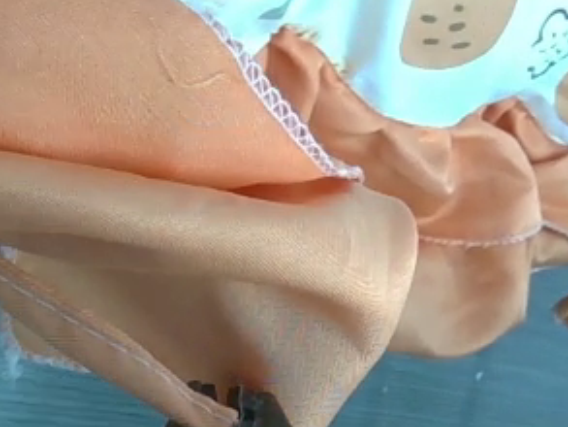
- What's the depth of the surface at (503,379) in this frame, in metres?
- Depth: 0.507 m.
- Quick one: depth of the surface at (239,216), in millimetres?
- Around 122 mm.
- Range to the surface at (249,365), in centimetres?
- Estimated at 13.2 cm.
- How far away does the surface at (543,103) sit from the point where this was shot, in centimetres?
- I'd estimate 29.5 cm.
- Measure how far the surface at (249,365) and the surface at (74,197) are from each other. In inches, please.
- 1.6 in
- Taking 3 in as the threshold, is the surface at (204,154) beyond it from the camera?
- yes
